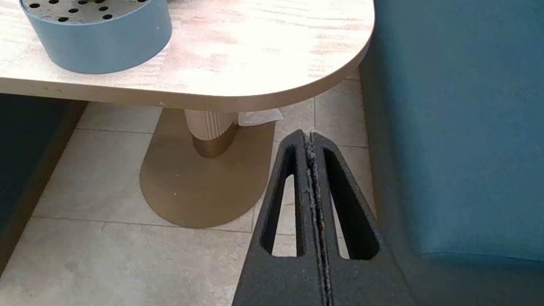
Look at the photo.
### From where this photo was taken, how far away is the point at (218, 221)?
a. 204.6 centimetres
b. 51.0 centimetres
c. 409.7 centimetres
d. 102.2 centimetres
d

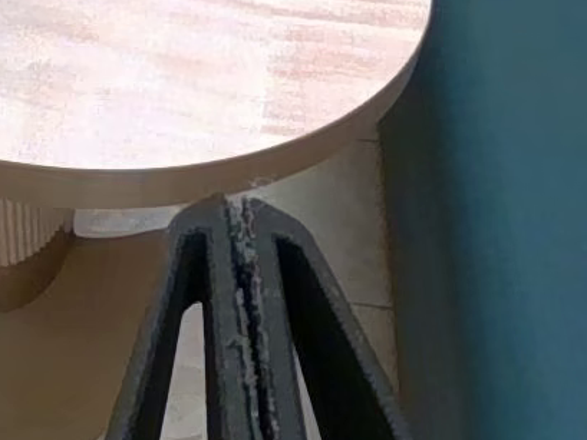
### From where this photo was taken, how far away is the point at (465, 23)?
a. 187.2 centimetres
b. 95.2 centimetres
b

